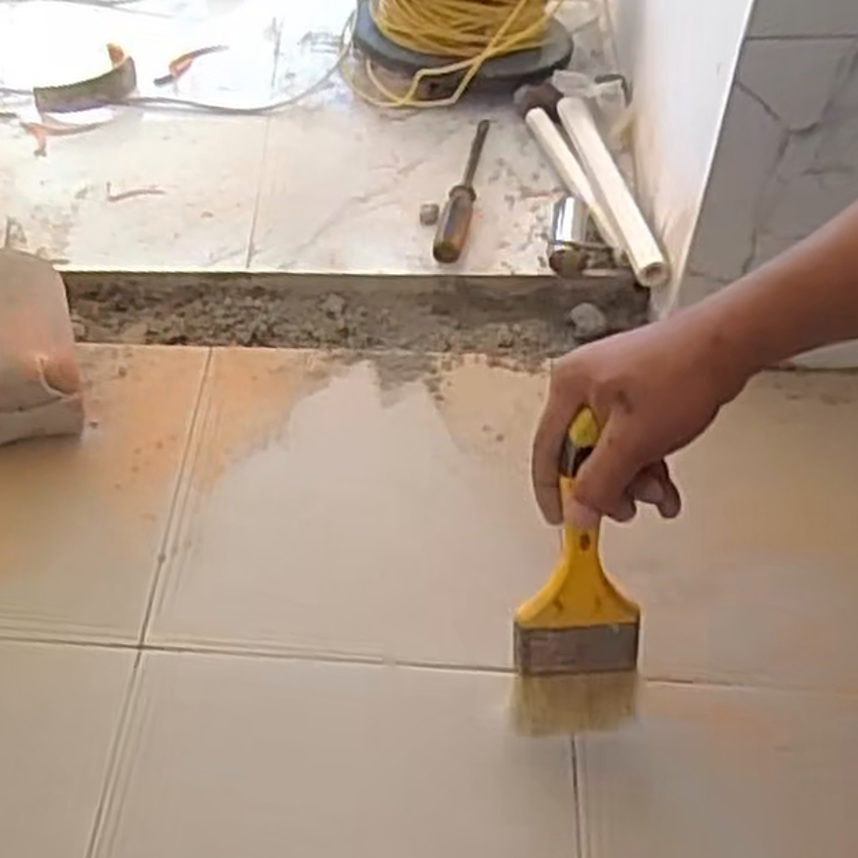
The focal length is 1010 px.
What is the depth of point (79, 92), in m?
1.073
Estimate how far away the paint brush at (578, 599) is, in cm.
58.8
